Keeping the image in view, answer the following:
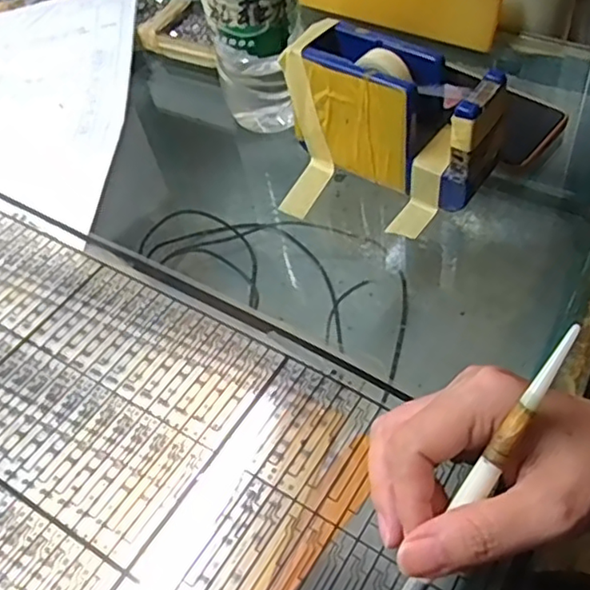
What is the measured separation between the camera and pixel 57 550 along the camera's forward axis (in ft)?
0.978

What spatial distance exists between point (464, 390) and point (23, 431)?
22.3 cm

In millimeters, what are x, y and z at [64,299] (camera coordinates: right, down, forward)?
(-133, 2, 389)

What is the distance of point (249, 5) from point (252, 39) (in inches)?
0.89

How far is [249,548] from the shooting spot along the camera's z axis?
28.5 centimetres

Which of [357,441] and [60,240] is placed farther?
[60,240]

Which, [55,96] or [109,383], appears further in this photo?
[55,96]

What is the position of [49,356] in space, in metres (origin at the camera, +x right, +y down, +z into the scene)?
(-0.131, 0.033, 0.365)

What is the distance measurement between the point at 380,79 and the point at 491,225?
0.299 meters

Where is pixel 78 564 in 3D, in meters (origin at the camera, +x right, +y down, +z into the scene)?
(-0.092, 0.116, 0.293)

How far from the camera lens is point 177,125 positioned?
911mm

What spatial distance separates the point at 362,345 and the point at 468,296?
107 millimetres

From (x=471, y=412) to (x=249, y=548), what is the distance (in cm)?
11.7

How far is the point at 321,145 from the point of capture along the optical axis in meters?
0.427

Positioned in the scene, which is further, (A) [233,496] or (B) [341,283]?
(B) [341,283]

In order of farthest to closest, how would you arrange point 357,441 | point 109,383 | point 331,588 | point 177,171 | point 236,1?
point 177,171 > point 236,1 > point 109,383 > point 357,441 > point 331,588

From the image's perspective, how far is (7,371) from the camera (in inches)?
14.31

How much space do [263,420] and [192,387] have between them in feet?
0.146

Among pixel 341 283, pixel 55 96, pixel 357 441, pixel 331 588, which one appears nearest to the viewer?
pixel 331 588

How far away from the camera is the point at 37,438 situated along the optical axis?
335 mm

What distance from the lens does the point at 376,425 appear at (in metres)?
0.286

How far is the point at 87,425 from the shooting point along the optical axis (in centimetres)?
33.5

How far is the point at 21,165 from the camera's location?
47.8 cm
